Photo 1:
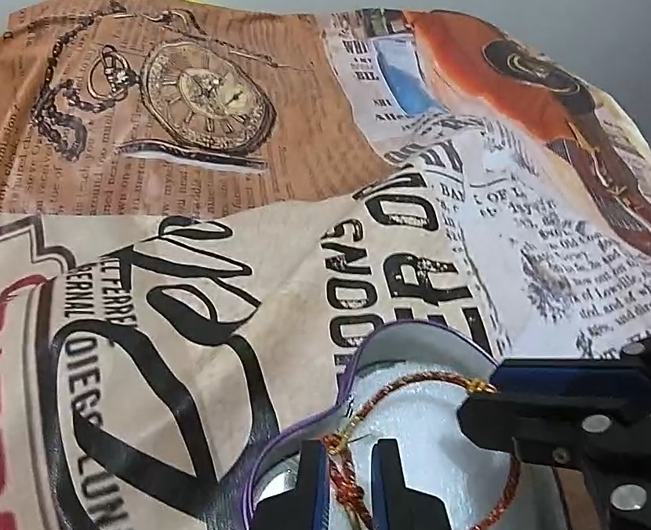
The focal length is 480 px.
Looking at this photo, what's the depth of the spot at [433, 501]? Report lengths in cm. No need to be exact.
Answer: 9 cm.
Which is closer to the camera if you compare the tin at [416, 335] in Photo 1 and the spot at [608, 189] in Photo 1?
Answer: The tin at [416, 335] in Photo 1.
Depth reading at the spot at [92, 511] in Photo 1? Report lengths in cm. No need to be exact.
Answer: 13 cm.
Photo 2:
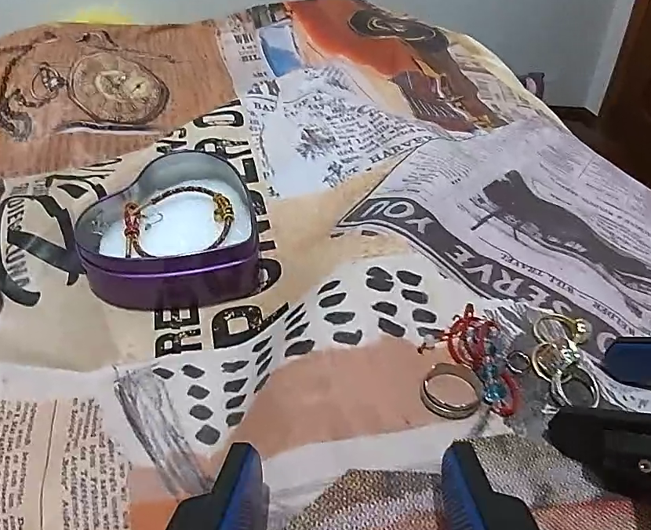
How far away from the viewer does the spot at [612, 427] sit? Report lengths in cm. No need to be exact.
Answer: 12 cm.
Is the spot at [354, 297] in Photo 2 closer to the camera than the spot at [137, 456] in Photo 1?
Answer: No.
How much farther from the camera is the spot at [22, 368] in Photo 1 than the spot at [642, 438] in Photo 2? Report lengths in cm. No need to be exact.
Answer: 4 cm.
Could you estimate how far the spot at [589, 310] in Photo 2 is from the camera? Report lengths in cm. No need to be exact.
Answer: 20 cm.
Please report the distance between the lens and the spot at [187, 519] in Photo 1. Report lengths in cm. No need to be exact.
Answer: 14 cm.
